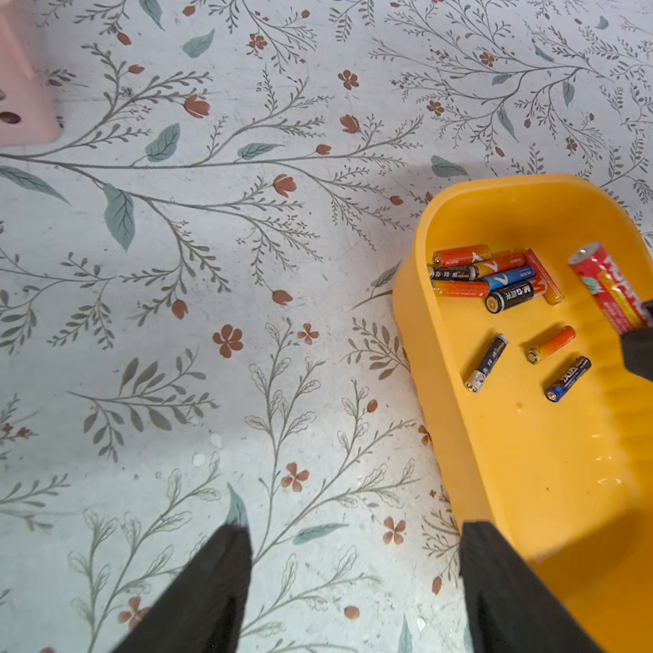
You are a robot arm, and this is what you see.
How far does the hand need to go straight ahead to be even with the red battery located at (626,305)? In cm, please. 8.1 cm.
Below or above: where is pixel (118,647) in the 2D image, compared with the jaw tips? Below.
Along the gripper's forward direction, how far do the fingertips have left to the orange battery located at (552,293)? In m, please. 0.201 m.
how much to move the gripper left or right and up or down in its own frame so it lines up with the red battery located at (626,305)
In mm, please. 105 mm right, 23 mm up.
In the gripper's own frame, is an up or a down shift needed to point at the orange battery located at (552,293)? Down.
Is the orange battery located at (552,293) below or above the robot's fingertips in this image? Above.
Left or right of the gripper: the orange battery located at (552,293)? Right.
